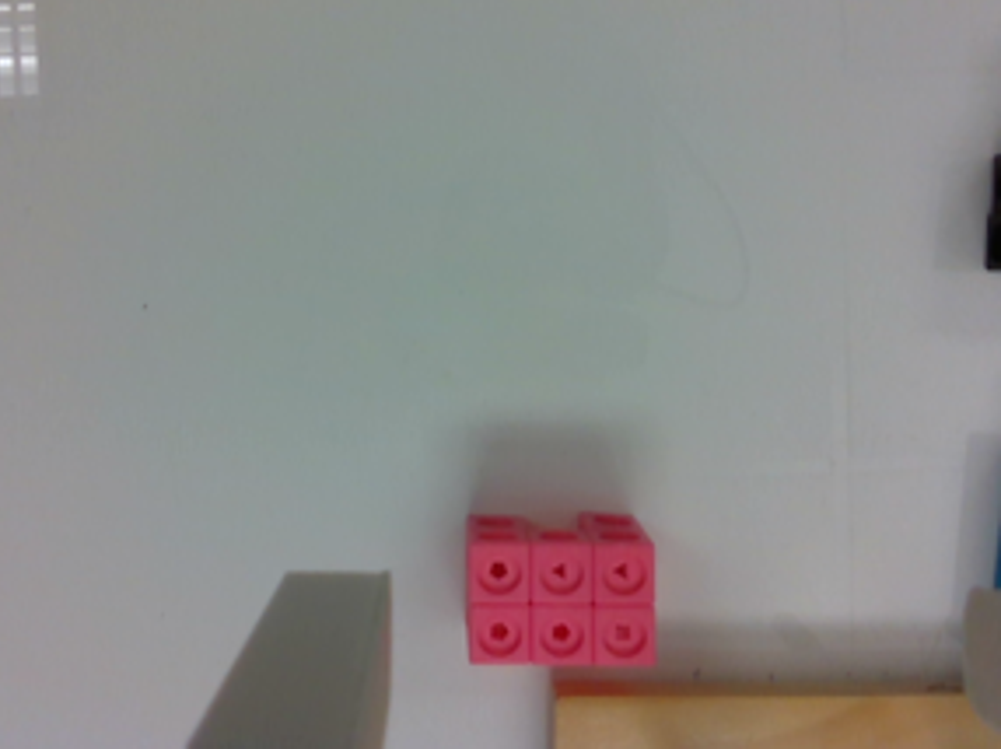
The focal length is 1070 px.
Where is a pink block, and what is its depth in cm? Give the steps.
Location: (498, 537)
Edge pixels: (467, 560), (530, 560)
Size in pixels = 530 − 467 = 63 px
Real size ≈ 2.0 cm
Depth = focal length × real size / size in pixels = 1070 × 2.0 / 63 = 34.0 cm
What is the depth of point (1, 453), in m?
0.373
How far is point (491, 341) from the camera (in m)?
0.371
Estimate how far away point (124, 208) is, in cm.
36.8
